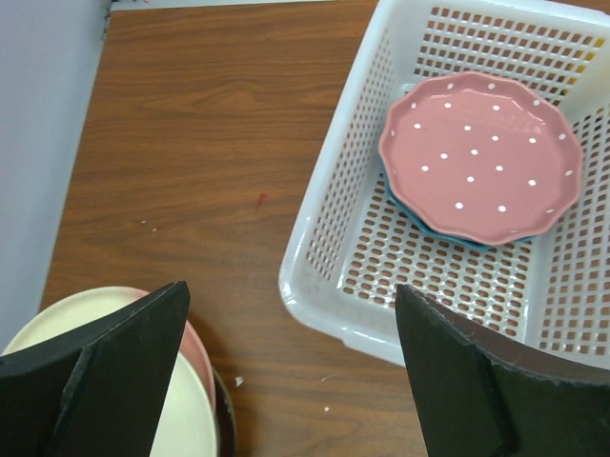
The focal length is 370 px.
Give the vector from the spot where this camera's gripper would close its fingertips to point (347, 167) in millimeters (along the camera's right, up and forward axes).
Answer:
(41, 84, 194)

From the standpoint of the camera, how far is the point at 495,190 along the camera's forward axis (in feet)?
1.19

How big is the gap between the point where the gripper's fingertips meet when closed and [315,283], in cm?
17.2

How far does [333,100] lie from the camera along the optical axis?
0.45 metres

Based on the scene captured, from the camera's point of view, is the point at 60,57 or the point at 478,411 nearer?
the point at 478,411

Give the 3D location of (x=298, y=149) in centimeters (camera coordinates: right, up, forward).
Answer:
(-1.4, 9.6, 43.1)

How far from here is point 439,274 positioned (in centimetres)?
37.1

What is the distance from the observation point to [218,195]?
42.0cm

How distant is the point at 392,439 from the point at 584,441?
0.32 metres

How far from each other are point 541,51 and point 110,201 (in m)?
0.49

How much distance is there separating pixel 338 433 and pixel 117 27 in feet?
1.91

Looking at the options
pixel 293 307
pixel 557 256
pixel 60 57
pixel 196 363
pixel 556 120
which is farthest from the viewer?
pixel 60 57

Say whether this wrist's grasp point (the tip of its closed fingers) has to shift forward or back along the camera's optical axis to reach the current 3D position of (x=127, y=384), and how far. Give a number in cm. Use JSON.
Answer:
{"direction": "back", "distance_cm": 5.0}

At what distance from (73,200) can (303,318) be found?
332 mm

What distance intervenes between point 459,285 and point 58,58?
0.56 m

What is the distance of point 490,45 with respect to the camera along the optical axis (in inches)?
14.86

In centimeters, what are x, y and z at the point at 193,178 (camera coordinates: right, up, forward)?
(-13.7, 6.1, 42.9)

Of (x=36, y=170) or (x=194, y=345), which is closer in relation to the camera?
(x=194, y=345)

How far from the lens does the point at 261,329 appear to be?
37.1 cm

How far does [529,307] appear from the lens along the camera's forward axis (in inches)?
13.94

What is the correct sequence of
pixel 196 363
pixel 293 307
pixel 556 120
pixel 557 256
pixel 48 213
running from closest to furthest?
pixel 293 307
pixel 196 363
pixel 557 256
pixel 556 120
pixel 48 213

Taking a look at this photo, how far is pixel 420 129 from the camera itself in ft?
1.28

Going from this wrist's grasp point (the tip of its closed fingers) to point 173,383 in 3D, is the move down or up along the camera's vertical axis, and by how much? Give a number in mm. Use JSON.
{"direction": "down", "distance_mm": 98}

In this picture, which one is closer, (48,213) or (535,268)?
(535,268)

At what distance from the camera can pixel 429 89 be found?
1.307ft

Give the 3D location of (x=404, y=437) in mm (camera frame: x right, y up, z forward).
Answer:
(85, -186, 333)
